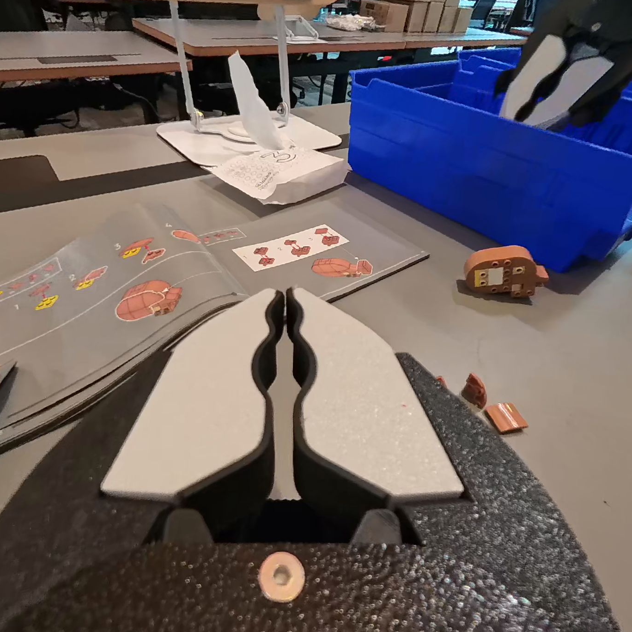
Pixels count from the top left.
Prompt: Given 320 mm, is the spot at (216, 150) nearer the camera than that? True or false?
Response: false

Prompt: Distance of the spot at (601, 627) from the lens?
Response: around 50 mm

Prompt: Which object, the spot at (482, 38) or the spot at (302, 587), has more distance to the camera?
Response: the spot at (482, 38)

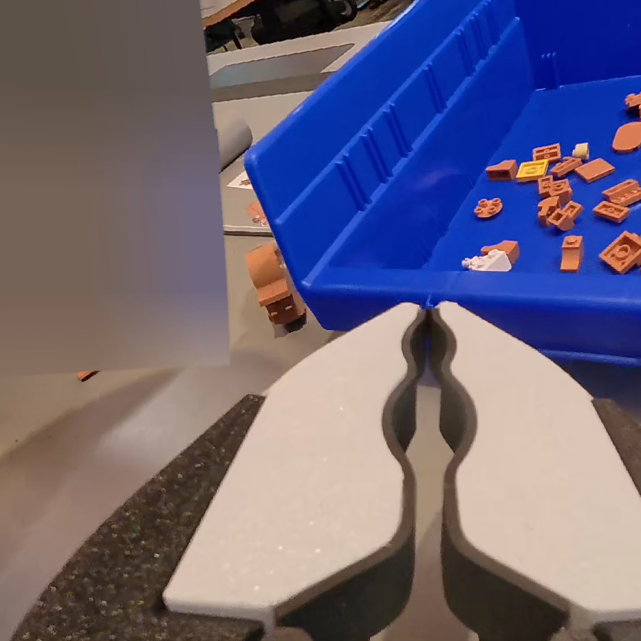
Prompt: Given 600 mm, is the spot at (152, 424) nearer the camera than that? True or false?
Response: true

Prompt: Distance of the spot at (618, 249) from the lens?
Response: around 228 mm

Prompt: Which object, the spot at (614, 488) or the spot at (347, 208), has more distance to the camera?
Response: the spot at (347, 208)

